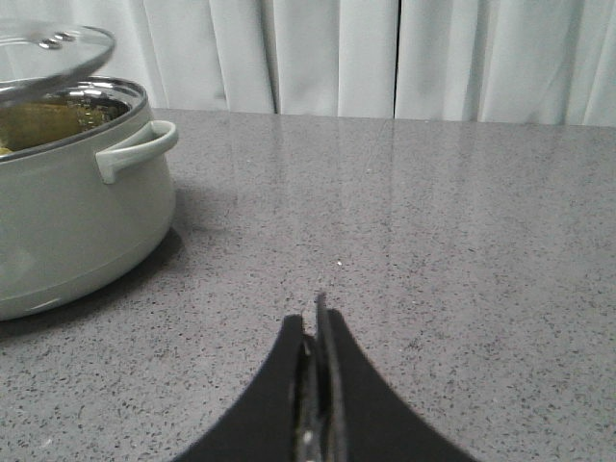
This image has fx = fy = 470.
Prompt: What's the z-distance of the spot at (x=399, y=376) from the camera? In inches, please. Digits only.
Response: 12.0

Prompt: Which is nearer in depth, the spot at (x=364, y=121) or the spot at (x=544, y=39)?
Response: spot at (x=544, y=39)

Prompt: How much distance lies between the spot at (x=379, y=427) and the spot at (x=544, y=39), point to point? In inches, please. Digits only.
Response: 27.7

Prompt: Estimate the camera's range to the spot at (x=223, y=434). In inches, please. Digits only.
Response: 2.7

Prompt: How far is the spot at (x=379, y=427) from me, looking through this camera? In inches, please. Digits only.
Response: 2.7

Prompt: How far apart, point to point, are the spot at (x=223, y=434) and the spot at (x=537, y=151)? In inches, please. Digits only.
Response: 25.0

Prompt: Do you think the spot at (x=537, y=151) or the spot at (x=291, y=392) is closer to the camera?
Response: spot at (x=291, y=392)

